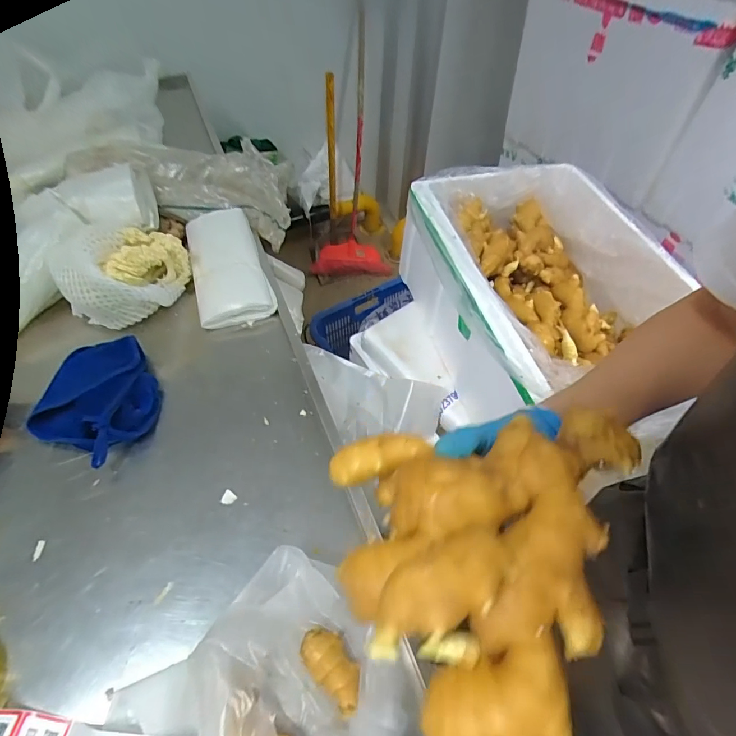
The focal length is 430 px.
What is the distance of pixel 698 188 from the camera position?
1040 mm

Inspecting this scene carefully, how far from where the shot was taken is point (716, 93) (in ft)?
3.198

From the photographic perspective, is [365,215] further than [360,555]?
Yes

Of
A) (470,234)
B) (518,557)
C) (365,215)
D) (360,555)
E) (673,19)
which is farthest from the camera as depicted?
(365,215)

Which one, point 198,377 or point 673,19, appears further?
point 673,19

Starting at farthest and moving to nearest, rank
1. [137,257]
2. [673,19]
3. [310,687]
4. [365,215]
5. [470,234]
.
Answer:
[365,215] → [673,19] → [470,234] → [137,257] → [310,687]

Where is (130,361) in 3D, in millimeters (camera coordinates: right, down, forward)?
(-366, -10, 667)

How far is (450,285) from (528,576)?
0.503m

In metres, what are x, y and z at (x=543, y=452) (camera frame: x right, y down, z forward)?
(0.120, 0.058, 0.295)

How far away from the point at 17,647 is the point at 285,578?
33.3cm

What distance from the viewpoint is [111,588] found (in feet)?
1.753

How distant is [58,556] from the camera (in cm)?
55.2

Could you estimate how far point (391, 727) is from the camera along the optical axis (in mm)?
344

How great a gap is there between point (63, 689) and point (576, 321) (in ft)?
2.772

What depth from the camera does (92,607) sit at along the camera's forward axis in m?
0.522

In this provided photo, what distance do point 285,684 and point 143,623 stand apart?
181mm

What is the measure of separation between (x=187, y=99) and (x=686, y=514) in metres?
1.566

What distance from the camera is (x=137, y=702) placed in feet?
1.485

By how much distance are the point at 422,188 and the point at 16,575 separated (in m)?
0.831

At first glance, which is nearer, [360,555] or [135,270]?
[360,555]

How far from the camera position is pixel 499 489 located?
28.1 centimetres

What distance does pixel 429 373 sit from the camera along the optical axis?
85.7 centimetres

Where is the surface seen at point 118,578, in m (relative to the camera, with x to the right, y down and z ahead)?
(-0.312, 0.262, 0.540)
